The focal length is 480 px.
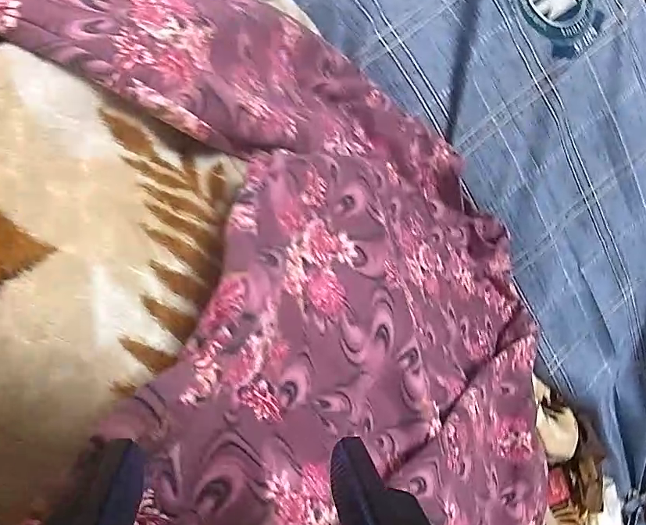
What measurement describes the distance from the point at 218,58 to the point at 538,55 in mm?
380

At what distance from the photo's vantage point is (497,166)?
48.6cm

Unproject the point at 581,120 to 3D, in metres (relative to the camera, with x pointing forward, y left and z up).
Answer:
(0.478, -0.300, 0.167)

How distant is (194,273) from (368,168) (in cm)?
13.3

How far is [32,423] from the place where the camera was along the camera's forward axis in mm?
119

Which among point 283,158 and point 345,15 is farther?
point 345,15

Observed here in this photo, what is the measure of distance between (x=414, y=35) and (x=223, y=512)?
433 mm

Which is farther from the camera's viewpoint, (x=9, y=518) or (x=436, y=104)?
(x=436, y=104)

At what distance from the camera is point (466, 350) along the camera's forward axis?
1.463 ft

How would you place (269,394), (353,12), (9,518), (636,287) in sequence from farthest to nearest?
(636,287), (353,12), (269,394), (9,518)

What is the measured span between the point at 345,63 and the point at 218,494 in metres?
0.34

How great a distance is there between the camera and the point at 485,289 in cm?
50.8

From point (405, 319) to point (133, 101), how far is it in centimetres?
17.8

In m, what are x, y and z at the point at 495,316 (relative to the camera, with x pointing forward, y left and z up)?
(0.515, -0.196, -0.055)

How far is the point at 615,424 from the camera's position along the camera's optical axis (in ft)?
2.15

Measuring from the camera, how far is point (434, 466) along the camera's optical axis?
9.79 inches

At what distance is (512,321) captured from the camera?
0.52 metres

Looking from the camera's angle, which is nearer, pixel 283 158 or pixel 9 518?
pixel 9 518

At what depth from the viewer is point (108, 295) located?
0.16 m

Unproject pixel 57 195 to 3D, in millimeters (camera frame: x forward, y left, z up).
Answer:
(153, 94, 27)

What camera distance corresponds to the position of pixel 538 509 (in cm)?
35.7

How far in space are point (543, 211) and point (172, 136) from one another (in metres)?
0.44

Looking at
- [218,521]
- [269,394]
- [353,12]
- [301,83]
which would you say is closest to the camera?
[218,521]
